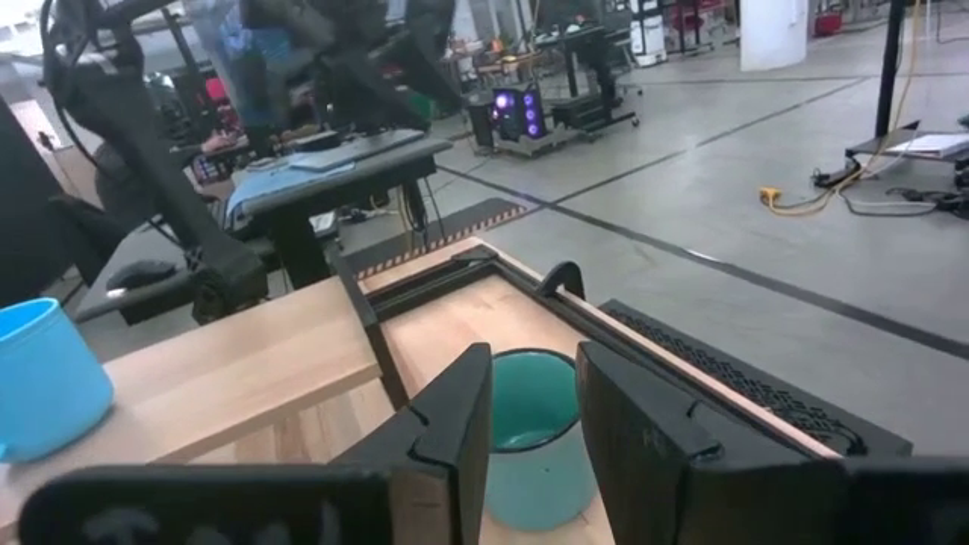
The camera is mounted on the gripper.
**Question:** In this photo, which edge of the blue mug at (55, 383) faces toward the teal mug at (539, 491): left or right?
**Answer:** Right

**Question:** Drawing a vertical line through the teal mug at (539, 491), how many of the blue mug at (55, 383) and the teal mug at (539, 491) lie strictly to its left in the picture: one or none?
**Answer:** One

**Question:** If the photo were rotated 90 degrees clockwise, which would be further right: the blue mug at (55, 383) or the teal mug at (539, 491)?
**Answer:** The blue mug

